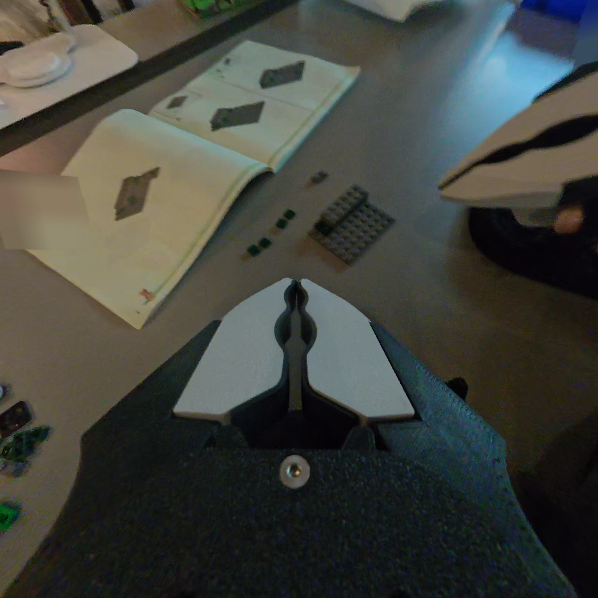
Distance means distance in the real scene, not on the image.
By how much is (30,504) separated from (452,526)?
236 mm

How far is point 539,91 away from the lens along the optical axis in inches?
11.51

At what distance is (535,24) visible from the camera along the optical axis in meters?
0.351

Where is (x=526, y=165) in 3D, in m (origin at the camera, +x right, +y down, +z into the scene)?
(0.117, -0.068, 0.128)

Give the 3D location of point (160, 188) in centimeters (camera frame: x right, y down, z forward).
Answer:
(-12.8, -10.2, 23.1)

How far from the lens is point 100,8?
197.5 centimetres

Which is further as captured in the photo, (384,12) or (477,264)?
(384,12)

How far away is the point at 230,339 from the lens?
0.086 meters

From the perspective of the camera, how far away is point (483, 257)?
0.210m

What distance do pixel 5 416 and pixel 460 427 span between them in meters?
0.267

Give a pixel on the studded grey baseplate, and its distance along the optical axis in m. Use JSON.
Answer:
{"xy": [352, 224], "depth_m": 0.225}

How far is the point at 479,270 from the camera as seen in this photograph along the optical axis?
20.6cm

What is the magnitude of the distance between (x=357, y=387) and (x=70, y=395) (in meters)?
0.212

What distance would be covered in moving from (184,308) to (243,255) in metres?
0.065

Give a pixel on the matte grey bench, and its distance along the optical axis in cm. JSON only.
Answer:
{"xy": [420, 323], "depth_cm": 19.1}

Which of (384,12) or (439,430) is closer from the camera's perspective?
(439,430)

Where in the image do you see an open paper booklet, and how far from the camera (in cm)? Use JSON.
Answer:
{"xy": [181, 181], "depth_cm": 23.1}

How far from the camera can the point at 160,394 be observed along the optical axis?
67 mm

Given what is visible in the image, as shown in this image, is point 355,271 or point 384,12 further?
point 384,12

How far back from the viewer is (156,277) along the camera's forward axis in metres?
0.209
